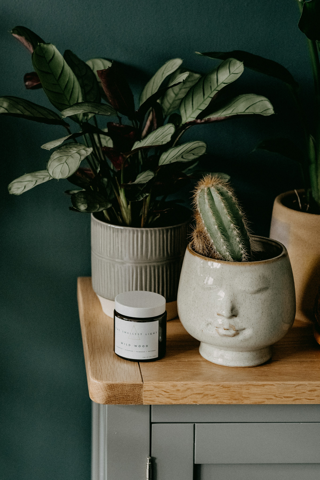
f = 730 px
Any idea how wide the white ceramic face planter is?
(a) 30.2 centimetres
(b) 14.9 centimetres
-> b
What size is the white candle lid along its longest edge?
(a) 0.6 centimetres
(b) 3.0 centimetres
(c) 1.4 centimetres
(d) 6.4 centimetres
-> d
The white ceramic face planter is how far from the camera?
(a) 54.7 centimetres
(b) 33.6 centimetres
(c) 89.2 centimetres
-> c
